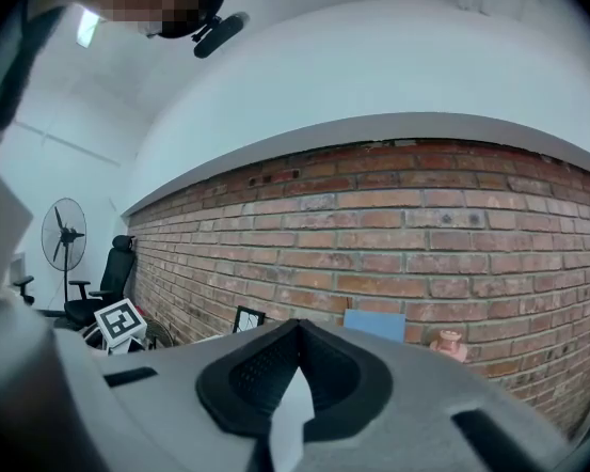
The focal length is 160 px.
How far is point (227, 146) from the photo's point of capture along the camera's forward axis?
1.742 ft

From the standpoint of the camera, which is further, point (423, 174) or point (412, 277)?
point (423, 174)

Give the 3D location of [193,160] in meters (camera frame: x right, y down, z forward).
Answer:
(-0.469, -0.351, 0.643)

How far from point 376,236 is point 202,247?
718 mm

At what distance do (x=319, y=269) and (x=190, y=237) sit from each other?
0.70 m

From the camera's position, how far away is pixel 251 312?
19.61 inches

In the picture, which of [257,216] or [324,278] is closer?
[324,278]

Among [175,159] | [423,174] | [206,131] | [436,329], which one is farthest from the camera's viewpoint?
[175,159]

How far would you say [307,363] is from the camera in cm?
8.7

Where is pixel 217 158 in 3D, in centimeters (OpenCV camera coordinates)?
(-29.8, -29.8, 55.4)

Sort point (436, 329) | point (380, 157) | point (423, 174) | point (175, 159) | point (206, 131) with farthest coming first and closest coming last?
point (175, 159) > point (206, 131) > point (380, 157) > point (423, 174) > point (436, 329)

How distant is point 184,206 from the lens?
0.86 m

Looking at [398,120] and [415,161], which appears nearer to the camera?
[398,120]

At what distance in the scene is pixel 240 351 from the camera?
0.213 ft

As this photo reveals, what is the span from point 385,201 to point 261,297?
479 mm

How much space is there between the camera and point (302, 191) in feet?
1.70

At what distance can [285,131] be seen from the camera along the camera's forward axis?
418 millimetres

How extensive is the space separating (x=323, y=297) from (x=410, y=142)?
0.53 meters

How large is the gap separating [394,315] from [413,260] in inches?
5.70

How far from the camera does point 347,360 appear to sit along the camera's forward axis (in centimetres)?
6.1

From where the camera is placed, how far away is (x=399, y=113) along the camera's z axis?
0.29 meters

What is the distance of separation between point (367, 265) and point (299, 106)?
0.51 m

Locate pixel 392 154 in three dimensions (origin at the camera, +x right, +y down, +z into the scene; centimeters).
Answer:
(28.8, -24.7, 40.9)
